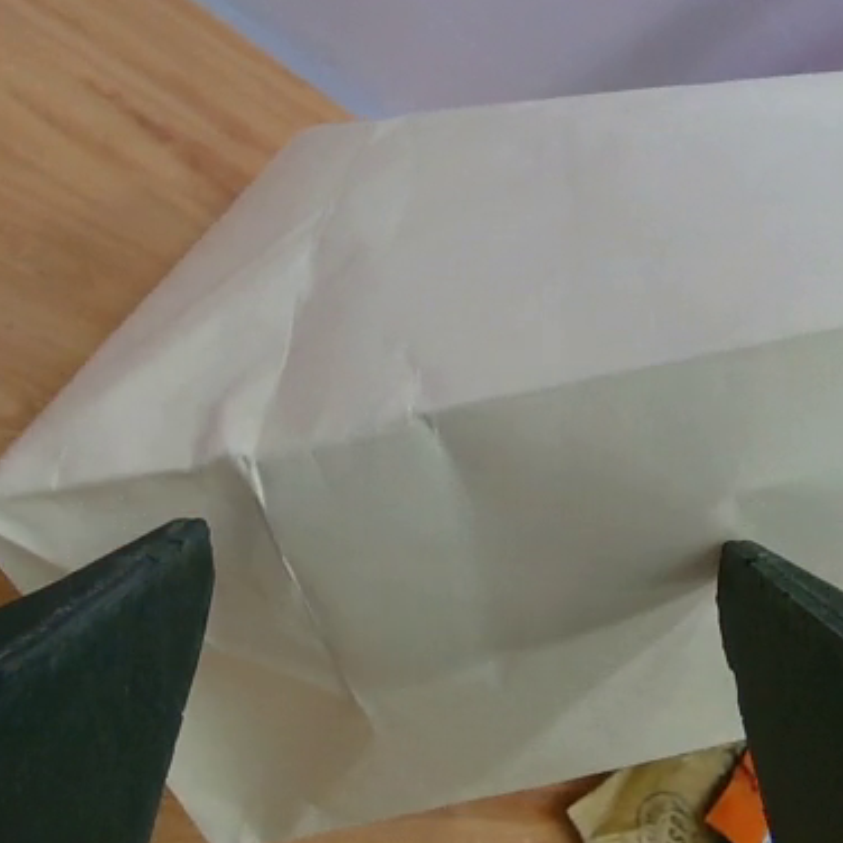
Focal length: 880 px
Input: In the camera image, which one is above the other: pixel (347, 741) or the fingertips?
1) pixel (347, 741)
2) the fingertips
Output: 2
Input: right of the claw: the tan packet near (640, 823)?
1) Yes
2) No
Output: 1
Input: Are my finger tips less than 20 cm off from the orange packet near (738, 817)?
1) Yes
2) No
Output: 2
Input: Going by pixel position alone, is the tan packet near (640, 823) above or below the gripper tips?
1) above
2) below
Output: 2
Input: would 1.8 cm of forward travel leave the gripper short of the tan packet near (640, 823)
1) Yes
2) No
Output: 1
